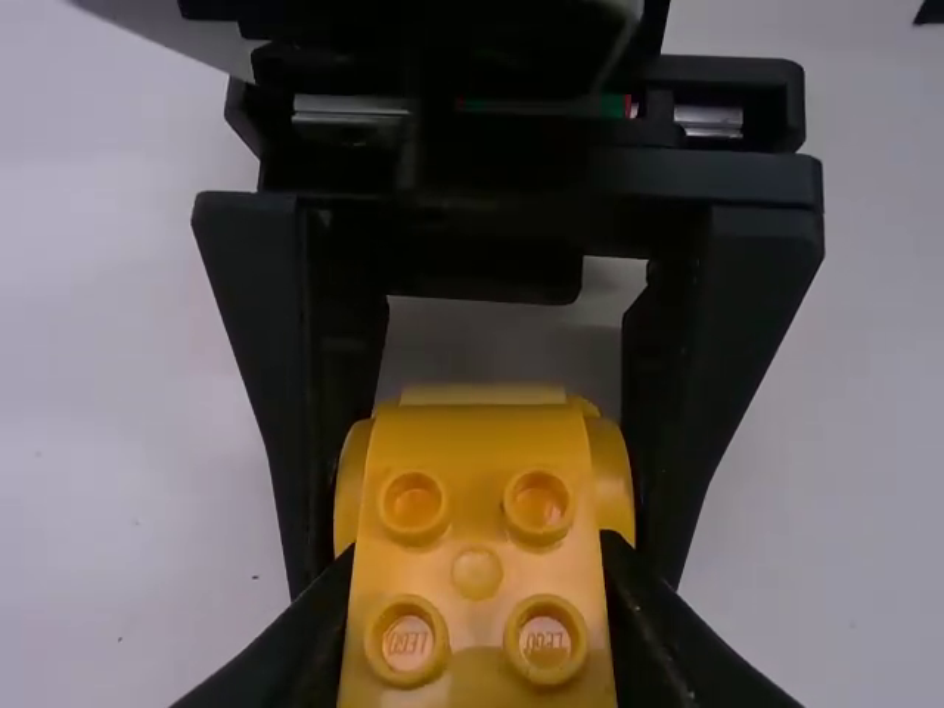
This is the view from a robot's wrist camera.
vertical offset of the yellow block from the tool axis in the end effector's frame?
0.8 inches up
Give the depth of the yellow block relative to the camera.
3.2 inches
